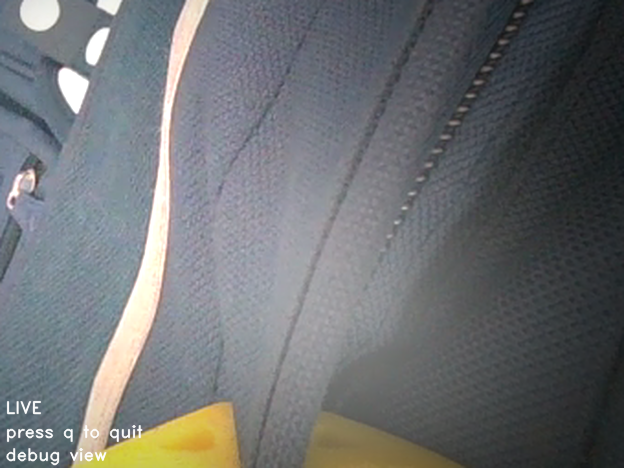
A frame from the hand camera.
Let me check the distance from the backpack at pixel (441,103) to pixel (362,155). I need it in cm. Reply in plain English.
The actual distance between the backpack at pixel (441,103) and pixel (362,155) is close to 0.9cm.
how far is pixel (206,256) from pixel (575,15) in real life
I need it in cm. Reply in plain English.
Going straight from pixel (575,15) to pixel (206,256) covers 5.8cm.
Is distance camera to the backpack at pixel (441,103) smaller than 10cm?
Yes.
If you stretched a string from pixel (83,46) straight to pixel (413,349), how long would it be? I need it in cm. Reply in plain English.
A string stretched from pixel (83,46) to pixel (413,349) would measure 23.0cm.
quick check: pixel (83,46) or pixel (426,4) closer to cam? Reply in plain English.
Of pixel (83,46) and pixel (426,4), nearest the camera position is pixel (426,4).
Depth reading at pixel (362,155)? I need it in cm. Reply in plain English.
In this image, the depth of pixel (362,155) is roughly 7.2cm.
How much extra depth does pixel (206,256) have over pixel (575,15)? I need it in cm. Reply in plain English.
The range offset of pixel (206,256) beyond pixel (575,15) is 3.0cm.
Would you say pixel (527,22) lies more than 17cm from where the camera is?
No.
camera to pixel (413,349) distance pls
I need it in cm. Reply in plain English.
The depth of pixel (413,349) is 8.4cm.
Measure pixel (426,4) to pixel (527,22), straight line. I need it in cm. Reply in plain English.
The segment joining pixel (426,4) and pixel (527,22) has a length of 1.1cm.
